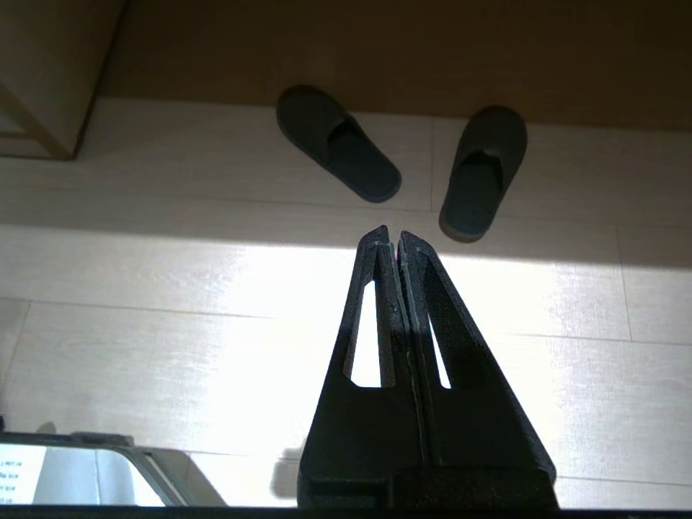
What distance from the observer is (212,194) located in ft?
2.590

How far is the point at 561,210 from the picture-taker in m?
0.770

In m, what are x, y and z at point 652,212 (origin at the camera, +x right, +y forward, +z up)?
(0.520, 0.768, 0.080)

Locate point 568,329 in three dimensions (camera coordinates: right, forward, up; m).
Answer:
(0.340, 0.700, -0.108)

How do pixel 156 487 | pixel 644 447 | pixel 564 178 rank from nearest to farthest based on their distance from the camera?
pixel 156 487 < pixel 644 447 < pixel 564 178

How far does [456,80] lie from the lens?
34.10 inches

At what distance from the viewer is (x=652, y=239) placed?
750 millimetres

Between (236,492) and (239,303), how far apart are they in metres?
0.266

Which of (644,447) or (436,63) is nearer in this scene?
(644,447)

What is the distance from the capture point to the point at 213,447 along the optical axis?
65.0 centimetres

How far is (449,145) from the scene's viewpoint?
81.7cm

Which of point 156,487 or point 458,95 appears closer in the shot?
point 156,487

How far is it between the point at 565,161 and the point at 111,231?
781 mm

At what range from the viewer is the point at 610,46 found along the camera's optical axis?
890 millimetres

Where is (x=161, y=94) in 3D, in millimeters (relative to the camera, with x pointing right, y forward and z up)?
(-339, 860, 303)

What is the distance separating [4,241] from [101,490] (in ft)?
1.779

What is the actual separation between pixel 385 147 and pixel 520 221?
0.265 meters

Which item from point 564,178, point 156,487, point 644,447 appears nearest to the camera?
point 156,487

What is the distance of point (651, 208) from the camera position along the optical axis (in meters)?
0.770

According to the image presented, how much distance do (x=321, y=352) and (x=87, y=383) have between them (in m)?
0.343

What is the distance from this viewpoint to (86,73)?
81.8 centimetres

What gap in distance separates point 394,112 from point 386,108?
0.053 feet
